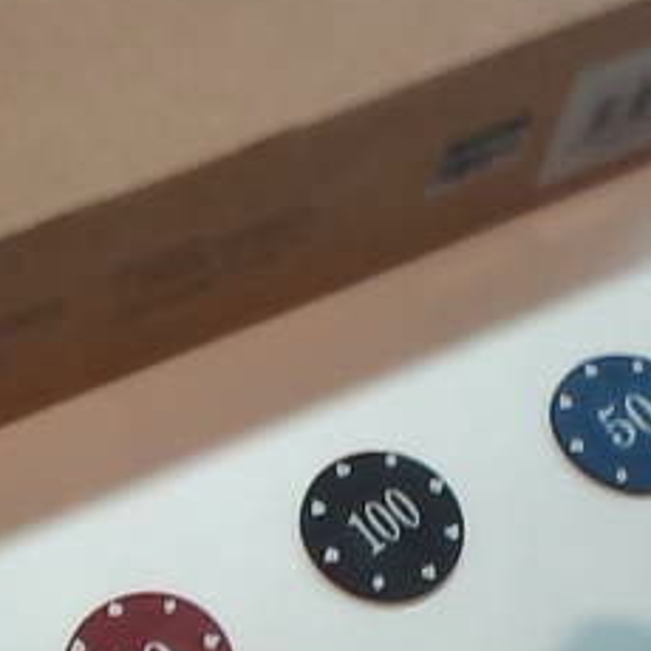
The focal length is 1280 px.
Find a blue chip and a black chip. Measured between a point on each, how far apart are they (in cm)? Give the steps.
Blue chip: at (626, 420), depth ≈ 31.8 cm
Black chip: at (383, 527), depth ≈ 30.2 cm
Difference in the image plane ≈ 6.8 cm
Depth difference = 31.8 - 30.2 = 1.6 cm
Total distance = √(difference in the image plane² + depth difference²) = √(6.8² + 1.6²) = 7.0 cm
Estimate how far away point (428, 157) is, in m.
0.304
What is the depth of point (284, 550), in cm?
29.9
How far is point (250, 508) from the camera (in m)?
0.304
